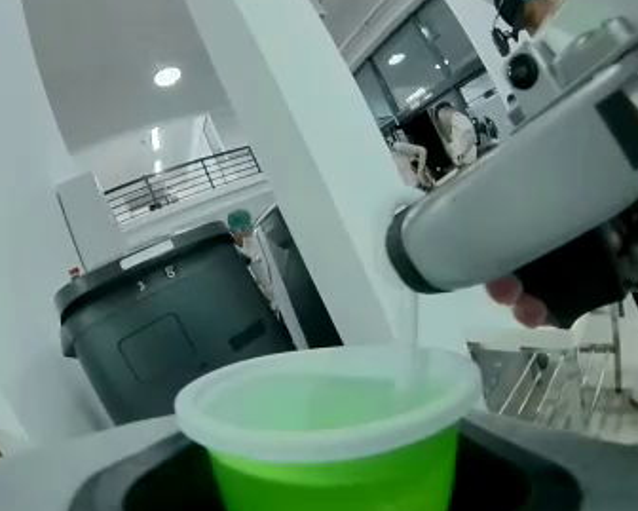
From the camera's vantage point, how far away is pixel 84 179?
1484 millimetres

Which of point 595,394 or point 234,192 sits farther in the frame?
point 234,192

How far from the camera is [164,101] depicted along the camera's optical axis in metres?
3.897

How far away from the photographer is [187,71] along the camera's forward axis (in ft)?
12.057

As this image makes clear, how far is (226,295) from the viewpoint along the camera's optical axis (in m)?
0.755

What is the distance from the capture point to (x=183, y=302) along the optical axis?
679 millimetres

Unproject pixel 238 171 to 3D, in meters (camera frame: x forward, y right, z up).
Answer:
(4.497, -1.296, 1.349)

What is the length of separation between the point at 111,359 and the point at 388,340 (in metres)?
0.648

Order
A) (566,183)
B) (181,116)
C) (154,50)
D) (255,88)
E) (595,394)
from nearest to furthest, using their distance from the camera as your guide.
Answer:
(566,183), (255,88), (595,394), (154,50), (181,116)

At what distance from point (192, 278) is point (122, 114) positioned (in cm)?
449.0

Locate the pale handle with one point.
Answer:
(412,327)

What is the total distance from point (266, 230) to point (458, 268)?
1165 mm

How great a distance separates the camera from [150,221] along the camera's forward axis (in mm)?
4134

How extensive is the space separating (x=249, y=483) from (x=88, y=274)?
70.8cm

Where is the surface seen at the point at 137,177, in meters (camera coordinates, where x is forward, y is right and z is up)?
(4.279, -2.966, 1.306)

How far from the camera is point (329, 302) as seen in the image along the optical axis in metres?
0.759

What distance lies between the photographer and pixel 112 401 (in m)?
0.569

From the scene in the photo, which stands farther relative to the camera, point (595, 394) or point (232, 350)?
point (595, 394)

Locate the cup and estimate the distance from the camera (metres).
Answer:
[335,504], 0.060 metres
